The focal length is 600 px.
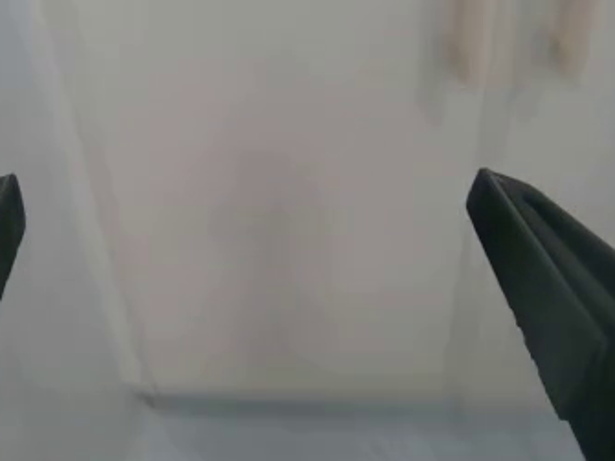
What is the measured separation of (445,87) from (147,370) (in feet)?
1.675

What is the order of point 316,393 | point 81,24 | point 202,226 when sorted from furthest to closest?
point 316,393, point 202,226, point 81,24

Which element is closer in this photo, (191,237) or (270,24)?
(270,24)

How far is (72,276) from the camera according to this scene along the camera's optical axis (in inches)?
25.84

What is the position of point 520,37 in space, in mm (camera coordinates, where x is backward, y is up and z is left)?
(-550, 167, -180)

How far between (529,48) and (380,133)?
0.472 feet

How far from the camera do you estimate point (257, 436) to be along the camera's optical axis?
90.5cm

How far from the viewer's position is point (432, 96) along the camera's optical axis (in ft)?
1.892

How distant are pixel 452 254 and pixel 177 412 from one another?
1.640 feet

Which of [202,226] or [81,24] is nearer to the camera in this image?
[81,24]

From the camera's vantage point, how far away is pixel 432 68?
0.562 metres

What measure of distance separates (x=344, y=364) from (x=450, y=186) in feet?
0.900

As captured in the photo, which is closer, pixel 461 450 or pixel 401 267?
pixel 401 267

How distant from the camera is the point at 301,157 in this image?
0.609 m

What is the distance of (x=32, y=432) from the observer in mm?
579

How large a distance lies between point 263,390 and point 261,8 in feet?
1.611

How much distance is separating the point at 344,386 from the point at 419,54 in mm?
435

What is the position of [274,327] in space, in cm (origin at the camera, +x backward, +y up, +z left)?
(-73.8, -11.9, 4.3)

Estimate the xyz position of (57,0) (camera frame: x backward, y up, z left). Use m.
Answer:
(-0.516, 0.212, 0.229)

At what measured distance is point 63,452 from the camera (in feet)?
2.106

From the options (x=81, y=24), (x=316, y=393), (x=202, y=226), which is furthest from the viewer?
(x=316, y=393)

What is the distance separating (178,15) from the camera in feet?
1.727

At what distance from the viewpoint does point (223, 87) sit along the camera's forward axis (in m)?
0.566
